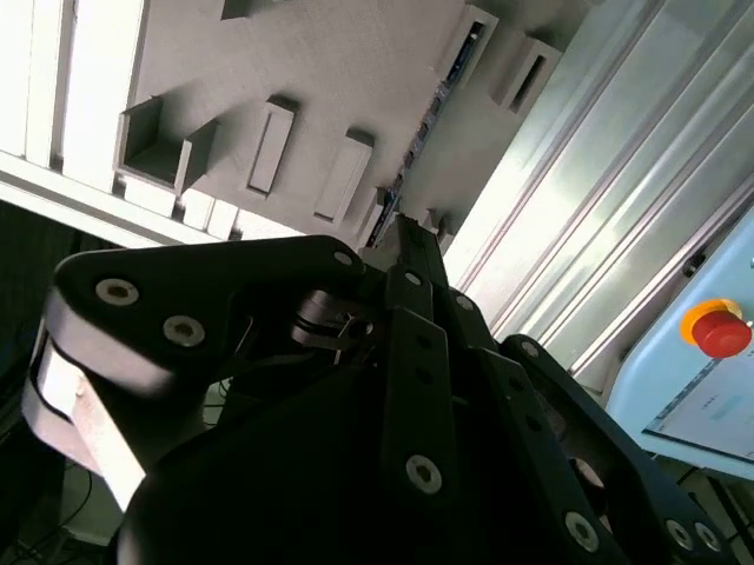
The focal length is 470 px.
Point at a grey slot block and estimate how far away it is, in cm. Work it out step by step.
Position in the image: (355, 153)
Edge pixels: (326, 220), (363, 134)
Size in pixels = sqrt((363 - 326)**2 + (220 - 134)**2) = 94 px
Real size ~ 5.7 cm
Distance = focal length * real size / size in pixels = 470 * 5.7 / 94 = 28.5 cm
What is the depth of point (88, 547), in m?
2.007
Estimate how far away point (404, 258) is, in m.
0.133
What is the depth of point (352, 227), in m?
0.303
